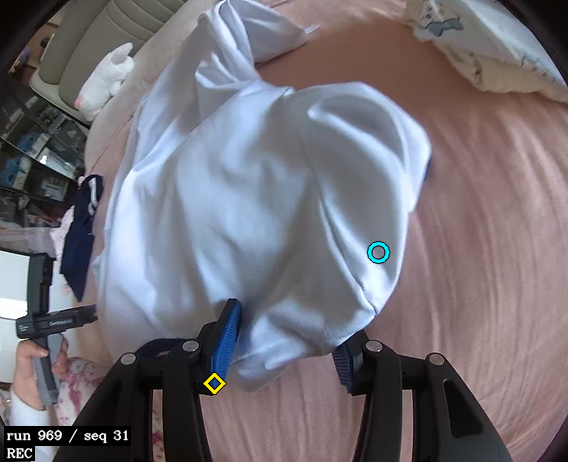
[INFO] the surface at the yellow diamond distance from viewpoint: 0.067 m
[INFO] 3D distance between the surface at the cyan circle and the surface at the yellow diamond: 0.085 m
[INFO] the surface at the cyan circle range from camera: 0.088 m
